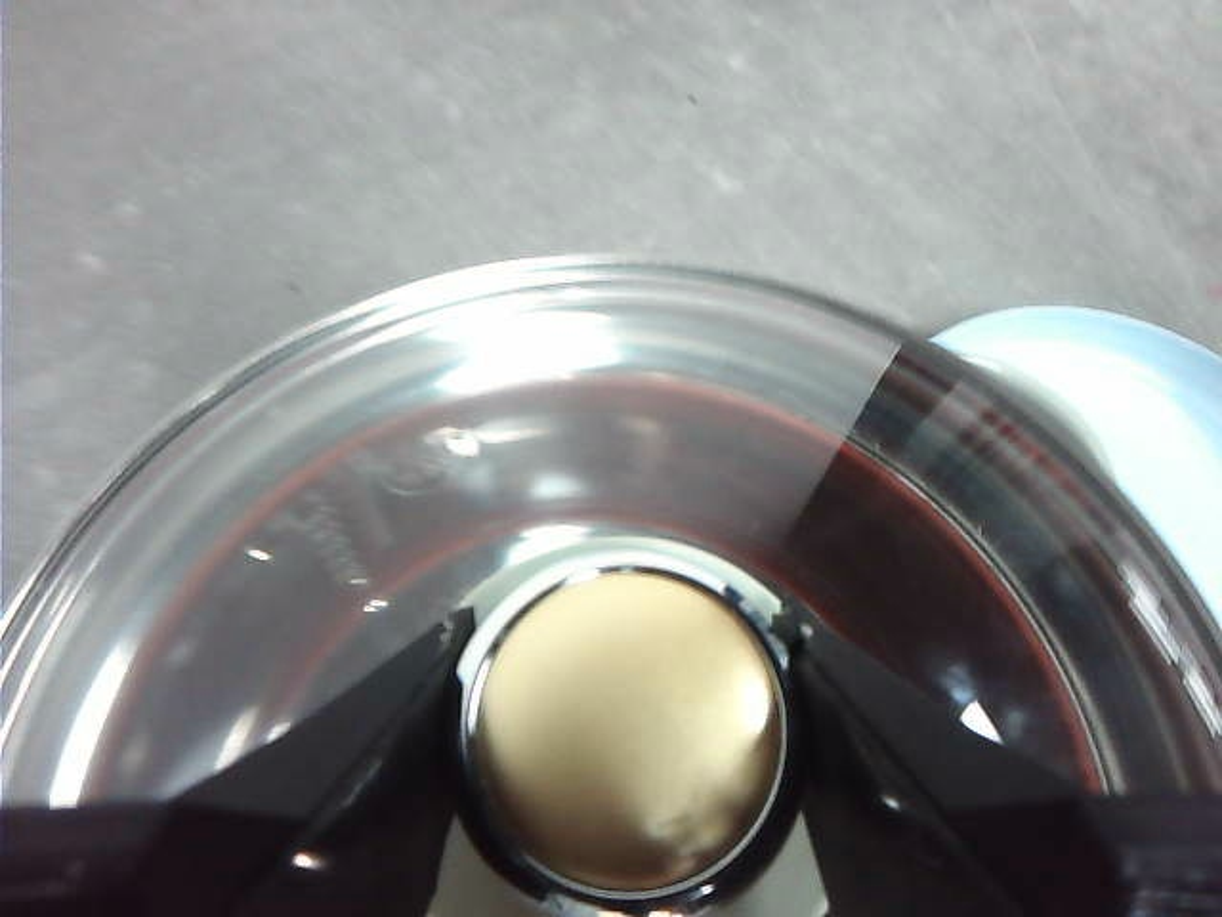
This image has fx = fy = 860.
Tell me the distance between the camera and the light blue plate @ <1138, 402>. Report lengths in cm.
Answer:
The light blue plate @ <1138, 402> lies at roughly 37.8 centimeters from the camera.
